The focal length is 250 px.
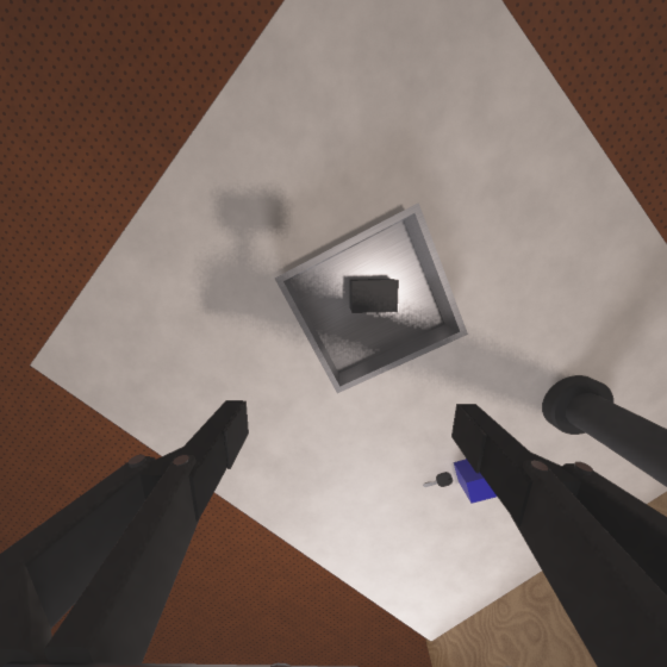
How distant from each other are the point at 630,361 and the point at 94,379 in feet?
2.60

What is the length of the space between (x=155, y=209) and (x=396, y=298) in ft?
1.05

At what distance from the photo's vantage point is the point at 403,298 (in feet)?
1.12

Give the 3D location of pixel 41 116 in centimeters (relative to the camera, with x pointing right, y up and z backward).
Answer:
(-92.8, 69.0, -79.8)

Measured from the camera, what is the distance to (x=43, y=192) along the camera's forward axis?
33.54 inches

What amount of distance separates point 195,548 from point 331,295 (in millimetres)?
1601

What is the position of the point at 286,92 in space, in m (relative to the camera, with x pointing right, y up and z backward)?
(-0.054, 0.274, -0.286)

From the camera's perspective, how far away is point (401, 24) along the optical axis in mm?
271

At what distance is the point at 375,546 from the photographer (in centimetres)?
45.7

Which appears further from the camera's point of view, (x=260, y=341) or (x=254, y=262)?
(x=260, y=341)

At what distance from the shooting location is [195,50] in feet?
2.49

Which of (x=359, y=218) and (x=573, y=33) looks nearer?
(x=359, y=218)

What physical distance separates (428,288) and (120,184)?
3.542 ft

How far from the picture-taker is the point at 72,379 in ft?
1.22

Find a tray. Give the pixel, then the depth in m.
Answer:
[376,332], 0.354 m

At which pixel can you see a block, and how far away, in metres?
[374,295], 0.301 metres

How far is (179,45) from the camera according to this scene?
755mm

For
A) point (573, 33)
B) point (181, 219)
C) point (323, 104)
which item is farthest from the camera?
point (573, 33)

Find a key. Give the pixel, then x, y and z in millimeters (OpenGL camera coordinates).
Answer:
(441, 480), at (179, -244, -418)

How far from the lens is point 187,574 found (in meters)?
1.30
